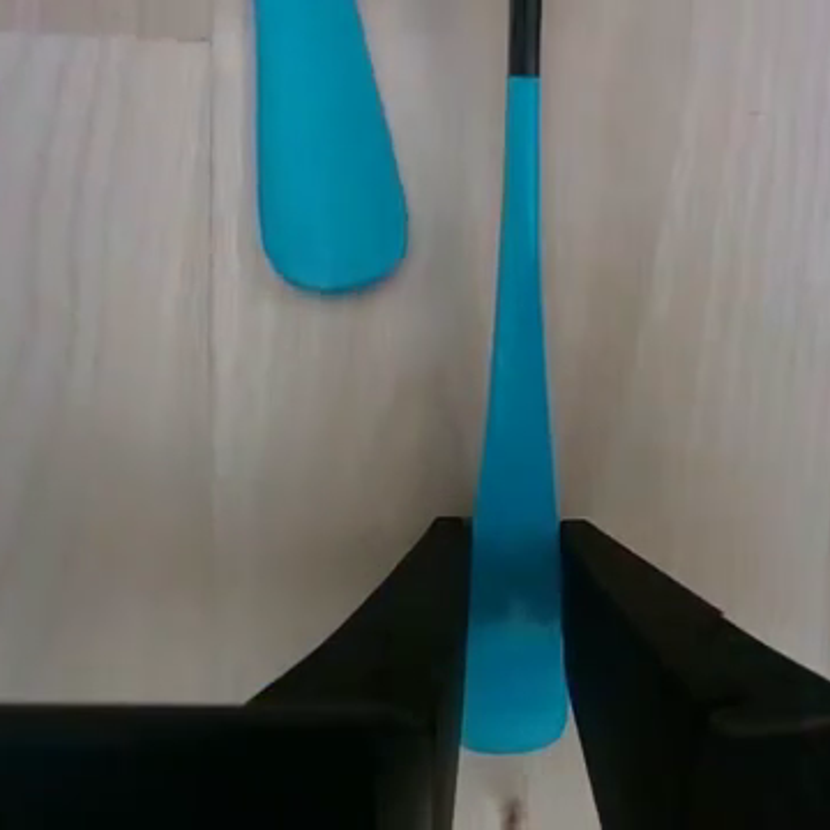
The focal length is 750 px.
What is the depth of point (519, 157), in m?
0.080
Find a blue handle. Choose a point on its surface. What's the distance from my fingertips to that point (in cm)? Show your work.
Where the fingertips would meet: pixel (507, 553), depth ≈ 11.0 cm
Blue handle: pixel (330, 197), depth ≈ 7.9 cm
Forward = object depth − fingertip depth = 7.9 − 11.0 = -3.1 cm
Right of the fingertips ≈ -2.1 cm
Down from the fingertips ≈ -4.3 cm
Distance = √(forward² + right² + down²) = √((-3.1)² + (-2.1)² + (-4.3)²) = 5.7 cm
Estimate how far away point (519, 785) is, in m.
0.094
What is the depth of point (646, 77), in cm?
7.9
